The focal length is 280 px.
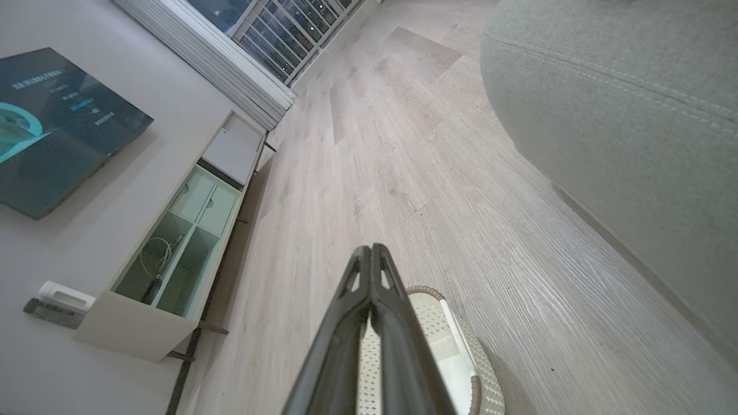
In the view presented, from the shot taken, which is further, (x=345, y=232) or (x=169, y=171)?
(x=169, y=171)

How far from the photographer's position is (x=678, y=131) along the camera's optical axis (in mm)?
174

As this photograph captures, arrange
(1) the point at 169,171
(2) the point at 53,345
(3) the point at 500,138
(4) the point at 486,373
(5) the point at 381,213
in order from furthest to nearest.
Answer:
(1) the point at 169,171 > (2) the point at 53,345 > (5) the point at 381,213 > (3) the point at 500,138 > (4) the point at 486,373

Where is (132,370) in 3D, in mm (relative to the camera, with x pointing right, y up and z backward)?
(-1108, -768, -1310)

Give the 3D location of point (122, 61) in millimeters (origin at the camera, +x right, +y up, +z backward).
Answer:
(-2126, 1268, -2406)

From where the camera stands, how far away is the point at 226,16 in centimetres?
337.2

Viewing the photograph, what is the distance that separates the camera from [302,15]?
11.516 feet

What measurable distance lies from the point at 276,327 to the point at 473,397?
89.2cm

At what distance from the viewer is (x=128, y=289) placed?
1334 mm

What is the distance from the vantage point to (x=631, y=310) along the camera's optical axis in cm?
40.3

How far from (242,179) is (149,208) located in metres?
0.594

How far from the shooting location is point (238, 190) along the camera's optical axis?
6.509ft

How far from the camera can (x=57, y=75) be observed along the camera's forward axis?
172.4 centimetres

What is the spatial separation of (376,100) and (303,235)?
88.4 cm

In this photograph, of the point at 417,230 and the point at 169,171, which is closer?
the point at 417,230

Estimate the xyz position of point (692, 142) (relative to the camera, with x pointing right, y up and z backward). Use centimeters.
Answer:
(19.8, 4.0, -16.7)

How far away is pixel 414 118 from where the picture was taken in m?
1.202

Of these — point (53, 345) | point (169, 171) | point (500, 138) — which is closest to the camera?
point (500, 138)

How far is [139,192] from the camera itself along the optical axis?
1773 mm

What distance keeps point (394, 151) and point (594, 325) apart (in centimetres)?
87.3

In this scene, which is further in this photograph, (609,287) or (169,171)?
(169,171)

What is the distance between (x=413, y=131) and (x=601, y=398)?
3.157ft

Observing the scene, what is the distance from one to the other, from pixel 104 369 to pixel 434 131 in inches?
68.63
